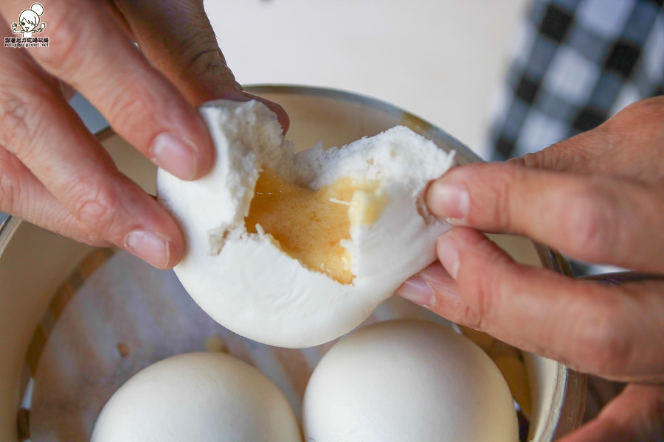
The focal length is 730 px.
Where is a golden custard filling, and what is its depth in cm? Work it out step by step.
Position in the image: (314, 219)
Opposite edges: (249, 211), (375, 221)
Span in pixels = √((375 - 249)² + (221 - 211)²) = 126 px
Real span ≈ 3.0 cm
Depth = focal length × real span / span in pixels = 730 × 3.0 / 126 = 17.4 cm
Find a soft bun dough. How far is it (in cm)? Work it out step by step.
Position in the image: (268, 262)
Opposite edges: (188, 242), (445, 222)
Span in pixels = √((445 - 188)² + (242 - 222)²) = 258 px
Real span ≈ 5.9 cm
Depth = focal length × real span / span in pixels = 730 × 5.9 / 258 = 16.7 cm
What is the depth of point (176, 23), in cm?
19.6
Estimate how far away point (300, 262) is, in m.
0.167
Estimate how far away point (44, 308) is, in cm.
21.9
